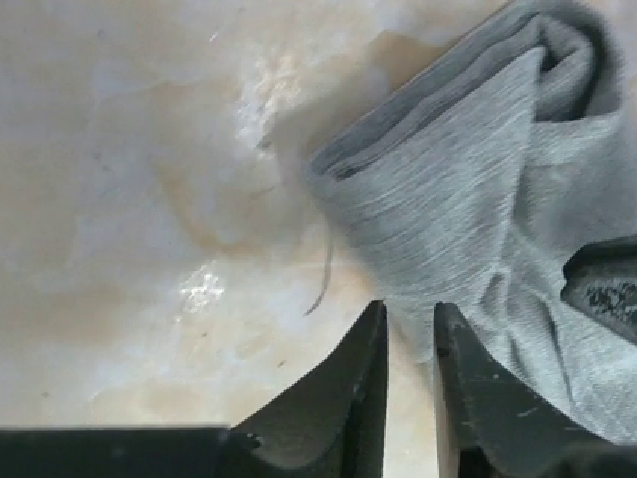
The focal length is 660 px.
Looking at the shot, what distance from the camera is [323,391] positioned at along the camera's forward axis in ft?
0.308

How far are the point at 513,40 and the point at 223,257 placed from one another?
0.292 feet

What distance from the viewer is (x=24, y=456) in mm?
35

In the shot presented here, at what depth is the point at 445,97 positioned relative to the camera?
155 millimetres

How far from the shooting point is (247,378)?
175 mm

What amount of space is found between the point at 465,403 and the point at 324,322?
0.093 meters

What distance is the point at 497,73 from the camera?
14.5cm

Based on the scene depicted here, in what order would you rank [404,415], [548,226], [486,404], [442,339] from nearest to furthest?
[486,404], [442,339], [548,226], [404,415]

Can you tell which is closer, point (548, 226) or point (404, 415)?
point (548, 226)

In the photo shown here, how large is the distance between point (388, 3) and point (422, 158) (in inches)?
1.46

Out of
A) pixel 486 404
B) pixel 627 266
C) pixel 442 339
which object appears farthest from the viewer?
pixel 627 266

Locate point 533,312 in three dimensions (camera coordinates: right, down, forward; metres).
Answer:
(0.062, 0.021, 0.181)

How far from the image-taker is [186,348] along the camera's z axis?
0.533 feet

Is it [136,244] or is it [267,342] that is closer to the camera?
[136,244]

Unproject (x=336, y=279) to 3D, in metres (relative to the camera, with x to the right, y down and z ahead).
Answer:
(0.005, 0.011, 0.175)

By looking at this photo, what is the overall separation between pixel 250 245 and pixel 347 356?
0.056 meters

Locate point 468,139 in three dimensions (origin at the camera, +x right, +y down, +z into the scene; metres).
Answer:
(0.034, -0.022, 0.143)

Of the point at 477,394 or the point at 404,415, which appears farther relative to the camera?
the point at 404,415

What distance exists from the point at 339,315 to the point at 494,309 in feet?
0.138

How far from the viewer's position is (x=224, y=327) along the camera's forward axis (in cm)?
16.5

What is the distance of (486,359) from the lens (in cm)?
10.5

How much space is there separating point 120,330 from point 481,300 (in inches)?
3.42

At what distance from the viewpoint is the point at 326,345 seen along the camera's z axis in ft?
0.599
